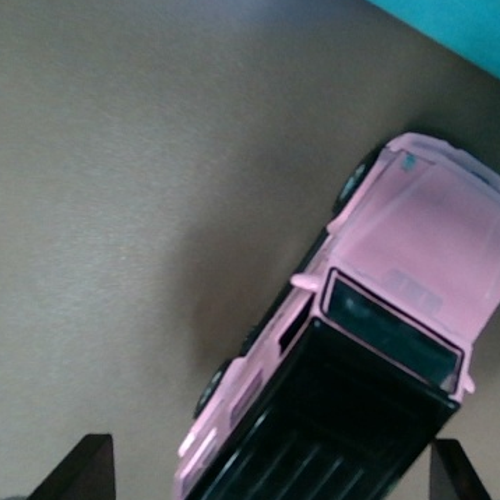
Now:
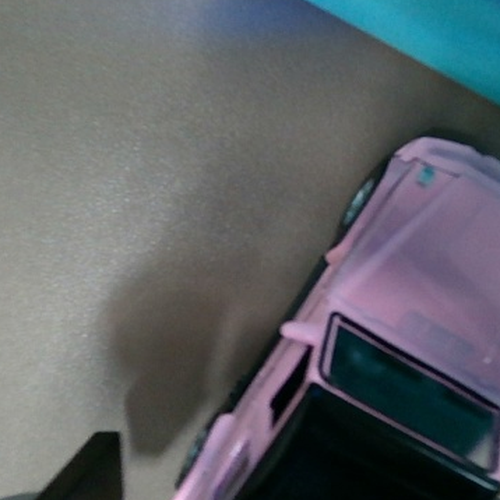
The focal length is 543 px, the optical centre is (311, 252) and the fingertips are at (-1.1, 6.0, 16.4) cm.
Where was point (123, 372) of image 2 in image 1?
[170, 307]
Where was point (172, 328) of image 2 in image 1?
[214, 269]
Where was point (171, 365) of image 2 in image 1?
[210, 299]
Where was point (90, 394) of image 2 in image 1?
[139, 323]
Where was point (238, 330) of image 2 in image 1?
[269, 271]
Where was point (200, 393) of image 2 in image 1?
[233, 322]
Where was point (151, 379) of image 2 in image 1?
[194, 312]
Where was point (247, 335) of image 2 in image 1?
[274, 276]
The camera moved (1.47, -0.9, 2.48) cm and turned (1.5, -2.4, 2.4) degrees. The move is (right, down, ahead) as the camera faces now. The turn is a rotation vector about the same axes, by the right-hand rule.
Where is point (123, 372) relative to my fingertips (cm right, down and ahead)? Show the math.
Same point in image 1: (170, 307)
Lens distortion: small
With the camera's turn undone = (170, 307) rotated by (-1.5, 2.4, -2.4) degrees = (196, 326)
Shift in x = 196 - 123 = 73 px
Pixels from centre = 196 - 311 = -115 px
Depth = (focal length * move right - pixels from centre * move ahead) / shift = (543 * 1.47 - (-115) * 2.48) / 73 = (798.21 - (-285.2)) / 73 = 1083.41 / 73 = 14.8 cm
Right of the camera = (x - centre x) * depth / focal length = (123 - 311) * 14.8 / 543 = -5.1 cm
Down from the camera = (y - centre y) * depth / focal length = (372 - 252) * 14.8 / 543 = 3.3 cm
Offset = (right, down, depth) - fingertips = (-5.1, 3.3, 14.8) - (-1.1, 6.0, 16.4) = (-4.0, -2.7, -1.6) cm
Between the fingers? no
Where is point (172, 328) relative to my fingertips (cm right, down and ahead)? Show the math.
Same point in image 1: (214, 269)
Lens distortion: small
With the camera's turn undone = (214, 269) rotated by (-1.5, 2.4, -2.4) degrees = (238, 287)
Shift in x = 238 - 172 = 66 px
Pixels from centre = 238 - 311 = -73 px
Depth = (focal length * move right - pixels from centre * move ahead) / shift = (543 * 1.47 - (-73) * 2.48) / 66 = (798.21 - (-181.04)) / 66 = 979.25 / 66 = 14.8 cm
Right of the camera = (x - centre x) * depth / focal length = (172 - 311) * 14.8 / 543 = -3.8 cm
Down from the camera = (y - centre y) * depth / focal length = (328 - 252) * 14.8 / 543 = 2.1 cm
Offset = (right, down, depth) - fingertips = (-3.8, 2.1, 14.8) - (-1.1, 6.0, 16.4) = (-2.7, -3.9, -1.6) cm
Between the fingers? no
